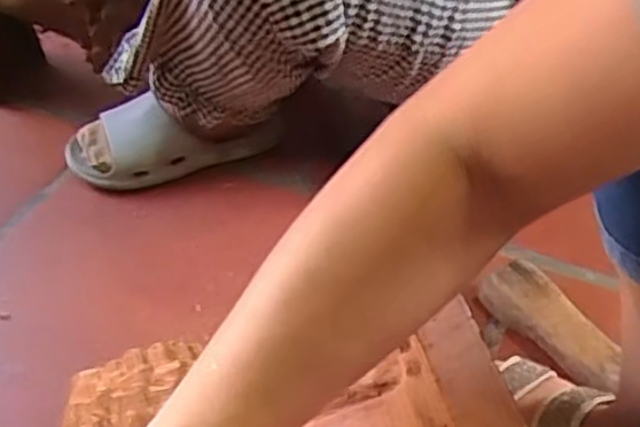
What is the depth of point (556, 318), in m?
0.646
